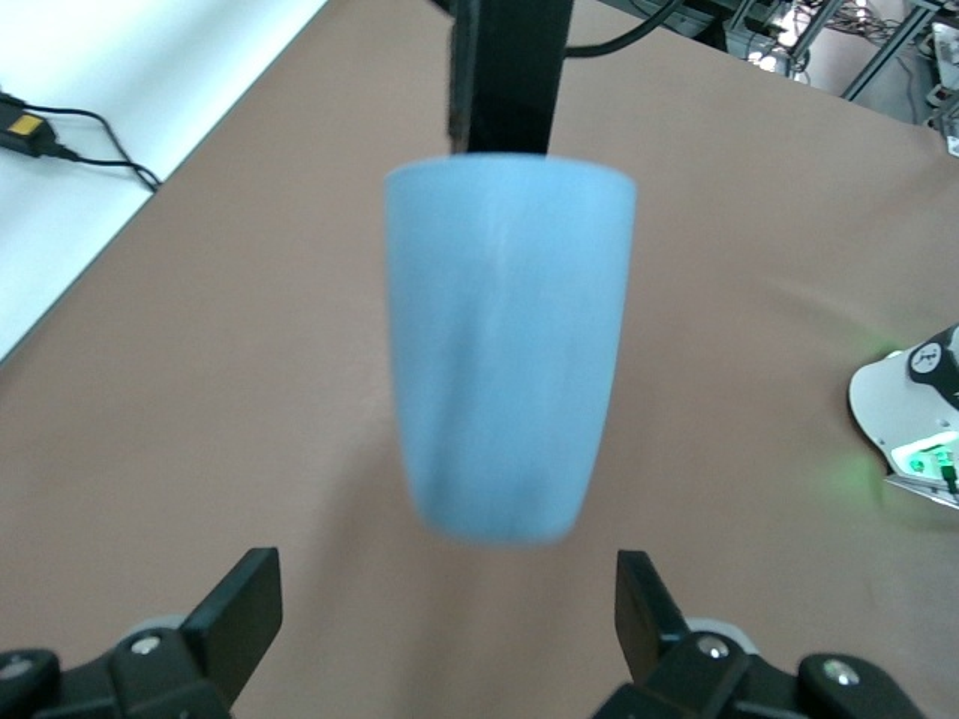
Q1. How far apart are the jaw tips and the cup at (507, 246)?
A1. 0.107 m

